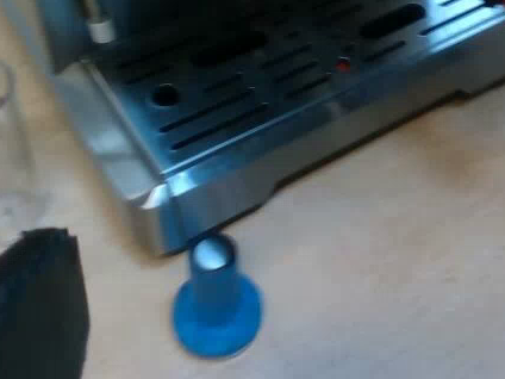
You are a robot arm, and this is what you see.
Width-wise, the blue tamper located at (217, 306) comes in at 2 inches.
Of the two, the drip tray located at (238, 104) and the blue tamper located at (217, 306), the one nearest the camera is the blue tamper.
